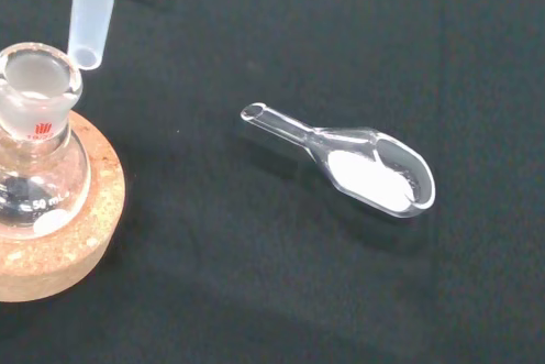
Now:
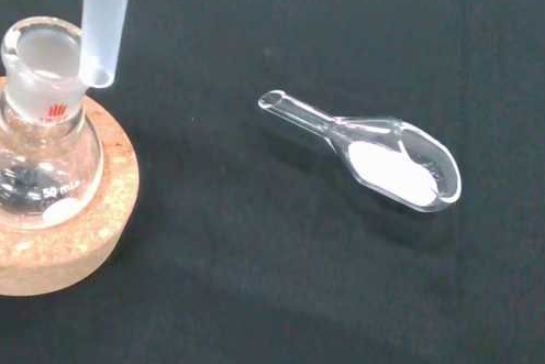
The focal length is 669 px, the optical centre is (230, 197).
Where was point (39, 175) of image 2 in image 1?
[30, 188]
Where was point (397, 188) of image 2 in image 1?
[373, 195]
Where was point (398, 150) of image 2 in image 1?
[373, 159]
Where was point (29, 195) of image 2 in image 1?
[20, 207]
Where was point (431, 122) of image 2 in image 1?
[408, 131]
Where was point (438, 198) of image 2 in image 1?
[413, 204]
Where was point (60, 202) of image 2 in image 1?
[51, 213]
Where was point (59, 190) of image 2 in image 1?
[48, 202]
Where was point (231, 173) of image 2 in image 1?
[214, 182]
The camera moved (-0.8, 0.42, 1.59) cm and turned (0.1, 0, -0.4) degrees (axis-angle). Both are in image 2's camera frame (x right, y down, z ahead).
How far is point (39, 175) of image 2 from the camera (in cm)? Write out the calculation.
Match in image 1: (30, 188)
Lens distortion: small
With the camera's turn undone = (30, 188) rotated by (-0.1, 0, 0.4) degrees = (30, 188)
Shift in y = 188 - 175 = 13 px
Pixels from centre = 188 - 197 = -9 px
Depth = (focal length * move down - pixels from centre * move ahead) / shift = (669 * 0.42 - (-9) * 1.59) / 13 = (280.98 - (-14.31)) / 13 = 295.29 / 13 = 22.7 cm
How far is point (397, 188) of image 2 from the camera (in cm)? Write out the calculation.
Match in image 1: (373, 195)
Lens distortion: small
With the camera's turn undone = (373, 195) rotated by (-0.1, 0, 0.4) degrees = (373, 197)
Shift in x = 373 - 397 = -24 px
Pixels from centre = 373 - 230 = 143 px
Depth = (focal length * move right - pixels from centre * move ahead) / shift = (669 * (-0.8) - 143 * 1.59) / (-24) = (-535.2 - 227.37) / (-24) = -762.57 / (-24) = 31.8 cm
